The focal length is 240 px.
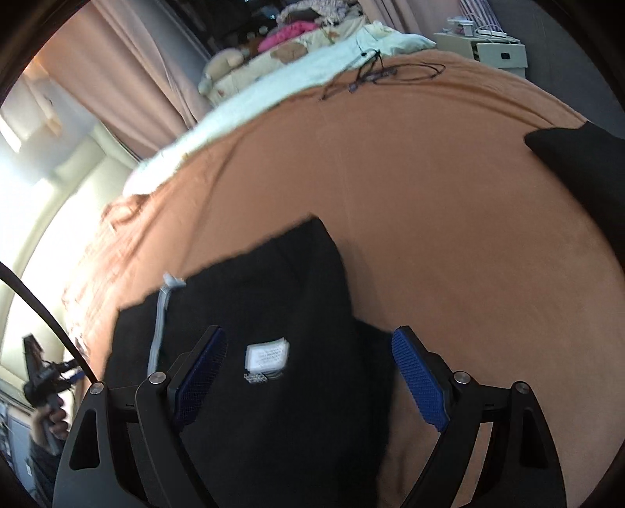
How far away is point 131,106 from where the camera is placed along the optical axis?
93.3 centimetres

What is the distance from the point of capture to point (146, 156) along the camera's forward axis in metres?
1.207

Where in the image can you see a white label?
(268, 356)

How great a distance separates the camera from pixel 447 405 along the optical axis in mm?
57

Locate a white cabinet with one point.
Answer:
[488,47]

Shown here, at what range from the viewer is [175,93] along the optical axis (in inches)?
37.73

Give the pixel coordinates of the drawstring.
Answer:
[160,324]

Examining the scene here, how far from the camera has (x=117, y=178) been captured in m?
1.174

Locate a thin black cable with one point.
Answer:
(383, 74)

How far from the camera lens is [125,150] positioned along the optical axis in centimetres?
112.4

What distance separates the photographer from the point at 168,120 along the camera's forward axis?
108.2 cm

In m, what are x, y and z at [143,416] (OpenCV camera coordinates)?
(-0.048, 0.044, 0.046)

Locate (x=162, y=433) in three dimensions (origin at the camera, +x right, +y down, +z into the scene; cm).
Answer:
(-3.9, 4.4, 4.2)

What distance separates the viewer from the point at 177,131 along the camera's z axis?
1147 mm
